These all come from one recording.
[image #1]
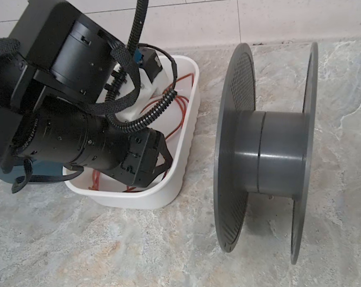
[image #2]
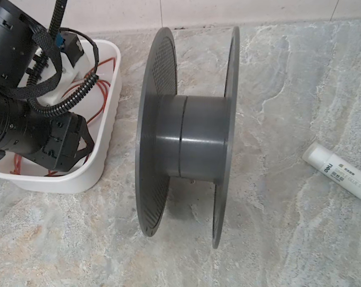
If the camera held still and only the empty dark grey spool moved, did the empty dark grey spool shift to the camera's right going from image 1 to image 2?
no
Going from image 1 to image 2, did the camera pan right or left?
right
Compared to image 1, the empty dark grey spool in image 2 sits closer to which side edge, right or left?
left
